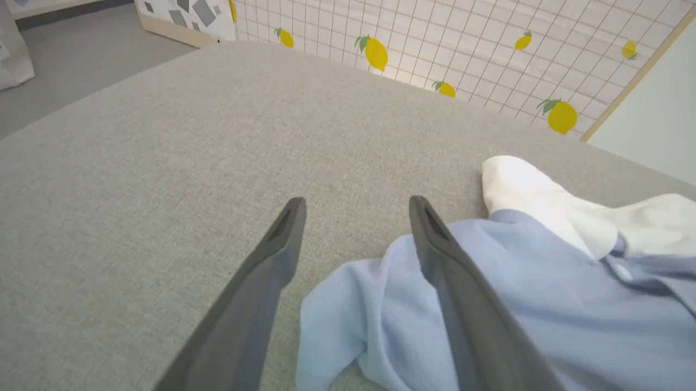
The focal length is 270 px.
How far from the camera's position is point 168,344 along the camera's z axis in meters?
0.134

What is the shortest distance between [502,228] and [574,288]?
5.2 cm

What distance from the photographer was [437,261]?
7.7cm

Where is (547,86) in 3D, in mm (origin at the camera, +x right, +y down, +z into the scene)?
(523, -260, 679)

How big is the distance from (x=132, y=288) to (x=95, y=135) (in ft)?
0.523

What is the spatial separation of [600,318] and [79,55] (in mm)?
1504

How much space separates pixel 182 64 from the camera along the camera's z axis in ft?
1.078

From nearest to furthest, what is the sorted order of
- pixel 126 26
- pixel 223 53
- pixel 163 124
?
pixel 163 124, pixel 223 53, pixel 126 26

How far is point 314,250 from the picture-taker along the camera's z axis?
0.175m

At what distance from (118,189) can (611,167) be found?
0.475 m

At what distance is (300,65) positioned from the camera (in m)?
0.361

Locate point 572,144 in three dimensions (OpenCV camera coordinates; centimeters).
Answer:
(27.3, -5.0, 31.4)

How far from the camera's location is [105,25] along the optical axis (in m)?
1.135

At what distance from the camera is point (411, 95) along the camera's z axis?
0.348 meters

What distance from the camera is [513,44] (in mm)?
654

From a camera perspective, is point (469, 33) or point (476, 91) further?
point (476, 91)

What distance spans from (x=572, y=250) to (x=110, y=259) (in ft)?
0.932

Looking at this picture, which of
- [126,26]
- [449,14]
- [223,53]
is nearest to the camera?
[223,53]

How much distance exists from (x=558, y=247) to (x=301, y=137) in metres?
0.210

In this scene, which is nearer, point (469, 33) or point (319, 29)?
point (469, 33)

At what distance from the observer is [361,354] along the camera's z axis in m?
0.133

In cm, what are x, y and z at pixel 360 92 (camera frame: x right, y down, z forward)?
(1.8, -11.5, 32.6)

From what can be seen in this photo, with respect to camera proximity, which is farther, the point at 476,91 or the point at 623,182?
the point at 476,91
